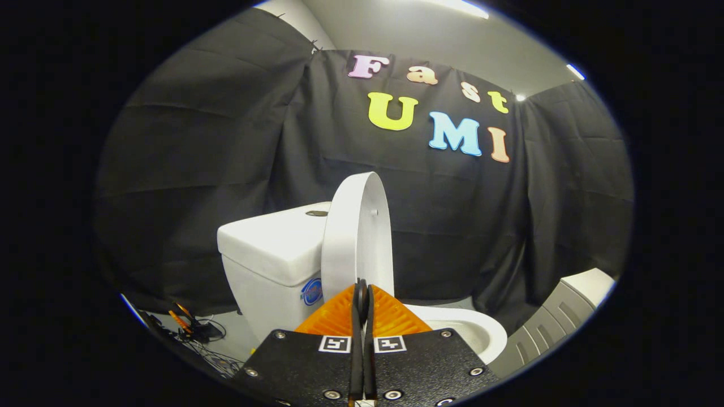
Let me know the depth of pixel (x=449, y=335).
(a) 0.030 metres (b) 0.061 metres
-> (b) 0.061 metres
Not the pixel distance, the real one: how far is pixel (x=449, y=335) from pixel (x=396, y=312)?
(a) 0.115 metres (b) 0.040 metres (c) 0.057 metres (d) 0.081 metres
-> (b) 0.040 metres
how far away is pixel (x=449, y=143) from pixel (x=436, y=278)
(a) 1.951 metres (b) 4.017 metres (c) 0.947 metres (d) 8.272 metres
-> (c) 0.947 metres
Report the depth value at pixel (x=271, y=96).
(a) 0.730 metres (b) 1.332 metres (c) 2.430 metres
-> (a) 0.730 metres
